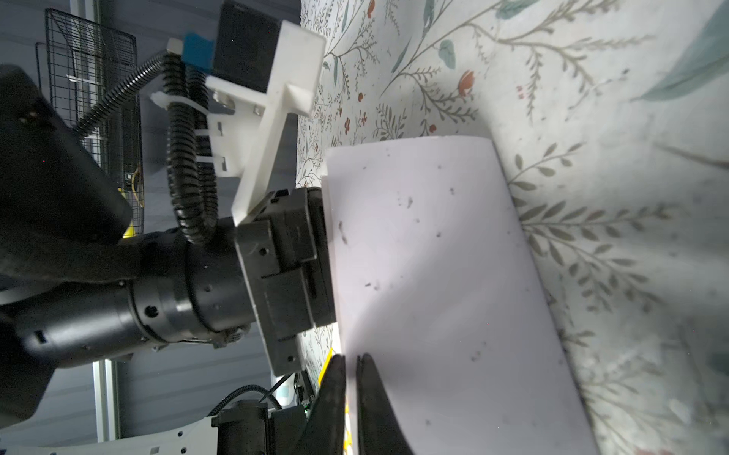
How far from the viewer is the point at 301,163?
0.518m

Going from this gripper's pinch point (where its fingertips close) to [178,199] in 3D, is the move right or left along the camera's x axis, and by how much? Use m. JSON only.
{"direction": "left", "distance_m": 0.067}

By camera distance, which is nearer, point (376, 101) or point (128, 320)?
point (128, 320)

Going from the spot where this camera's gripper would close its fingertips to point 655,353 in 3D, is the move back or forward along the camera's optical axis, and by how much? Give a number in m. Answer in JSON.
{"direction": "back", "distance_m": 0.018}

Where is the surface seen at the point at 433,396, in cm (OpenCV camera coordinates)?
(2.8, 5.7, 8.9)

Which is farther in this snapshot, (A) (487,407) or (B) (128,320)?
(B) (128,320)

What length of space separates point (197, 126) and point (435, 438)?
0.152 meters

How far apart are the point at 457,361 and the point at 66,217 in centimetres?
15.0

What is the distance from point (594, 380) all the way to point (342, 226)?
10.3 centimetres

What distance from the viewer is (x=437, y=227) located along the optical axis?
105mm

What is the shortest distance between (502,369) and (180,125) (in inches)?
6.15

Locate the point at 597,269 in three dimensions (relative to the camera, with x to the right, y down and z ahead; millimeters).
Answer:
(86, 16, 89)

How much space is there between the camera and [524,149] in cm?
11.2

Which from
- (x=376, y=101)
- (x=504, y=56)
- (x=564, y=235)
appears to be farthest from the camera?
(x=376, y=101)

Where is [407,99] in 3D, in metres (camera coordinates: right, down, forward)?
(0.042, -0.086, 0.191)

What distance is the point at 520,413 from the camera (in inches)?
3.52

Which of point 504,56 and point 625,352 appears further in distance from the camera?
point 504,56

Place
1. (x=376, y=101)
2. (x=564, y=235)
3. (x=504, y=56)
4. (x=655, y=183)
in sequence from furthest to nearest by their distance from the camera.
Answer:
(x=376, y=101) > (x=504, y=56) > (x=564, y=235) > (x=655, y=183)

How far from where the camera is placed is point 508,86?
119mm

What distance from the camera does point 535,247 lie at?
0.107 meters

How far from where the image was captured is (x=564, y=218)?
0.322 feet

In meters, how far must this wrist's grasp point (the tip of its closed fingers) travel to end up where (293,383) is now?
0.478

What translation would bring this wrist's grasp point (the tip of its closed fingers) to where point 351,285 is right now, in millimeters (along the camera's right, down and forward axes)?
(1, -28, 2)

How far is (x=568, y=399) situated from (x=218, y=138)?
0.175 m

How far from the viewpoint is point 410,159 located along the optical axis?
110 mm

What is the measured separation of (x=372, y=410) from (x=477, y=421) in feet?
0.152

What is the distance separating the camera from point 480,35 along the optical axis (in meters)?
0.133
